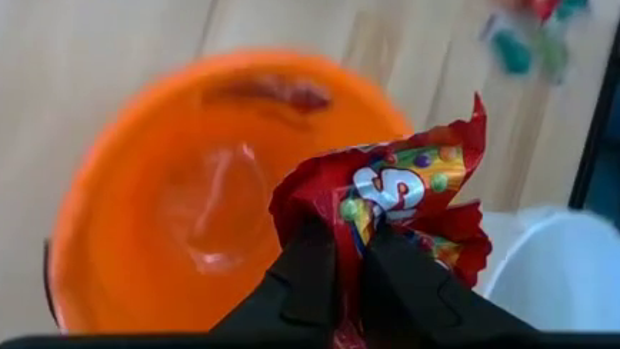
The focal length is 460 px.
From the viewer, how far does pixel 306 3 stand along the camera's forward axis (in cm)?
32.4

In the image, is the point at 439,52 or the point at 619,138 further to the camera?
the point at 619,138

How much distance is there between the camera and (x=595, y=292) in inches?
13.39

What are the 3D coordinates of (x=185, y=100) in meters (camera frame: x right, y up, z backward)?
(-0.051, 0.030, -0.188)

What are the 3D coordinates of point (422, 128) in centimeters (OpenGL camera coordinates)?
(9.0, 3.8, -37.5)

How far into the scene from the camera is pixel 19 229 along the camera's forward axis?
0.889 feet

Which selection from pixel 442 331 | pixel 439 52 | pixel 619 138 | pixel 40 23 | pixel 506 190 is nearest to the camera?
pixel 442 331

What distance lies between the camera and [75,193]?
16.0cm

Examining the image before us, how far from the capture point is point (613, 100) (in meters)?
0.455

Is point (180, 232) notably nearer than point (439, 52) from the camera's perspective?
Yes

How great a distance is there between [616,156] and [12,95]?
52.0cm

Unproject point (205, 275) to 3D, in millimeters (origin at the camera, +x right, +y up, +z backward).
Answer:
(-69, -65, -303)

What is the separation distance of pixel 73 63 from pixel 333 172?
9.18 inches

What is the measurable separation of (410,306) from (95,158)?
0.439ft

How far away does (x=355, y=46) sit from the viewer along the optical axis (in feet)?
1.124

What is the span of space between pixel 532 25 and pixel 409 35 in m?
0.127

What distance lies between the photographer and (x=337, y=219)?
0.095 meters

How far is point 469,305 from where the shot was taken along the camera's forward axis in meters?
0.067

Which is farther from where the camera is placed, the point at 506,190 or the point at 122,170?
the point at 506,190

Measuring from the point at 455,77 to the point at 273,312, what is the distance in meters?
0.355

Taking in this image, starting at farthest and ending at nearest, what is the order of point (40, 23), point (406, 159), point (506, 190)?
point (506, 190) > point (40, 23) > point (406, 159)

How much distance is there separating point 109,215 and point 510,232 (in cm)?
22.6

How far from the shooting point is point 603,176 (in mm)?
462
